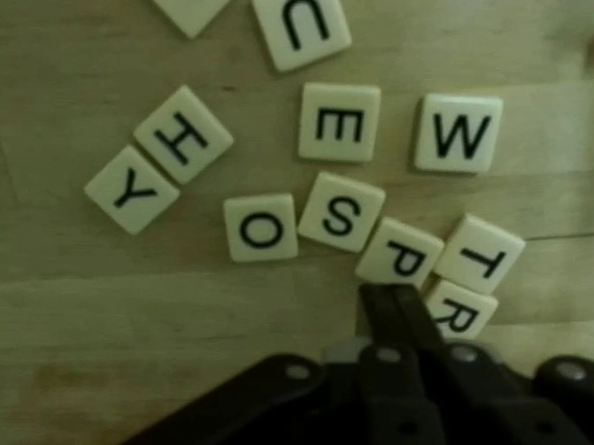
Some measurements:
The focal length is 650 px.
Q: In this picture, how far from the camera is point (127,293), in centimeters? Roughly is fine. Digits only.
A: 19
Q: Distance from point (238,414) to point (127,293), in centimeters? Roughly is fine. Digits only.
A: 9
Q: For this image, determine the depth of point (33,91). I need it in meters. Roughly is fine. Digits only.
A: 0.16
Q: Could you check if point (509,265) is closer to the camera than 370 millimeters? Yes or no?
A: yes
